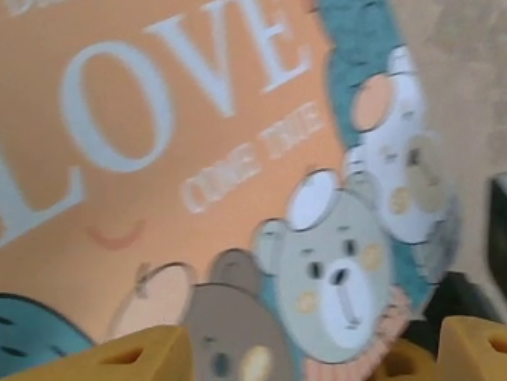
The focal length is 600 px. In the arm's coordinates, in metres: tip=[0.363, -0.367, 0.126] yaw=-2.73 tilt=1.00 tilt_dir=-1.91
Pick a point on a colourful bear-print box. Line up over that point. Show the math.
Colourful bear-print box: pixel (116, 120)
Going straight down, the gripper lands at: (175, 331)
Gap right in the picture ~ -0.017 m
Gap up in the picture ~ 0.040 m
Picture right, in the arm's axes = (cos(yaw), sin(yaw)) = (cos(-2.73), sin(-2.73)) = (-0.916, -0.400)
Picture up, in the arm's axes = (-sin(yaw), cos(yaw)) = (0.400, -0.916)
Move = gap right * picture right + gap up * picture up = -0.017 * (-0.916, -0.400) + 0.040 * (0.400, -0.916) = (0.032, -0.030) m
Target = tip + move = (0.363, -0.367) + (0.032, -0.030) = (0.395, -0.397) m
Distance to move = sqrt(0.032**2 + (-0.030)**2) = 0.044 m
Lined up before moving (within 0.02 m)? 0.044 >= 0.02, so no
